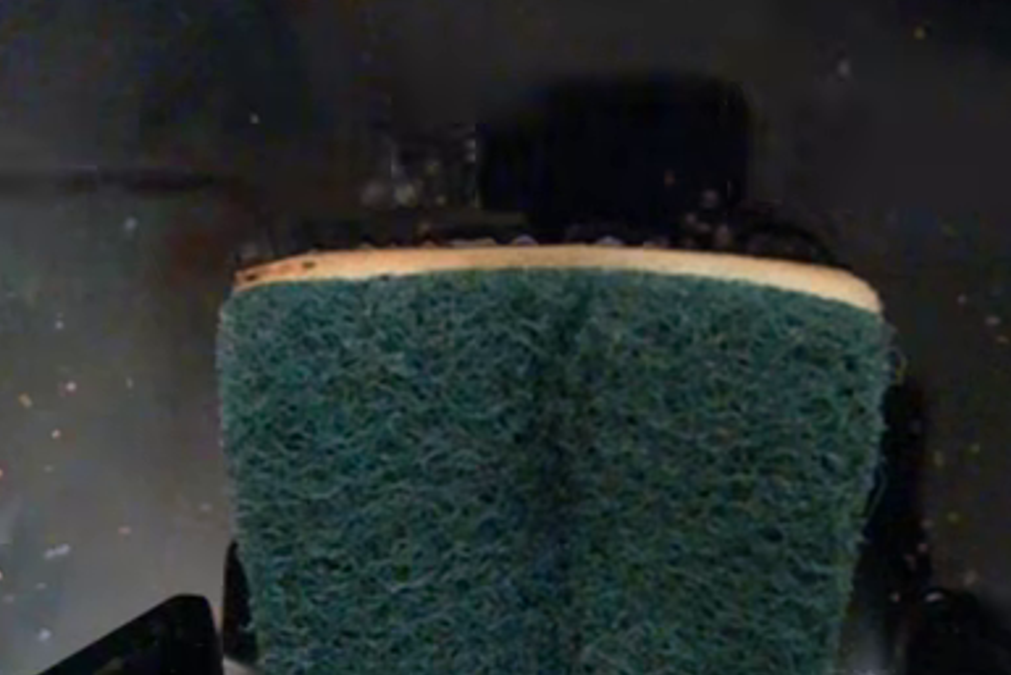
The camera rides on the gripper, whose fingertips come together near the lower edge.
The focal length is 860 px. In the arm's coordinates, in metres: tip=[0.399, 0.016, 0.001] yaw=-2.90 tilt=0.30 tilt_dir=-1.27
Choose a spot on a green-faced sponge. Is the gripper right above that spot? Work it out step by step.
Green-faced sponge: pixel (555, 531)
Going straight down, the gripper lands at: (557, 647)
Error right in the picture ≈ 0.001 m
Error up in the picture ≈ 0.019 m
Picture right, in the arm's axes = (cos(yaw), sin(yaw)) = (cos(-2.90), sin(-2.90)) = (-0.971, -0.239)
Picture up, in the arm's axes = (-sin(yaw), cos(yaw)) = (0.239, -0.971)
Move = error right * picture right + error up * picture up = 0.001 * (-0.971, -0.239) + 0.019 * (0.239, -0.971) = (0.004, -0.019) m
New position = tip + move = (0.399, 0.016) + (0.004, -0.019) = (0.403, -0.003) m
Length of the move = sqrt(0.004^2 + (-0.019)^2) = 0.019 m
Lined up (within 0.02 m)? 0.019 < 0.02, so yes
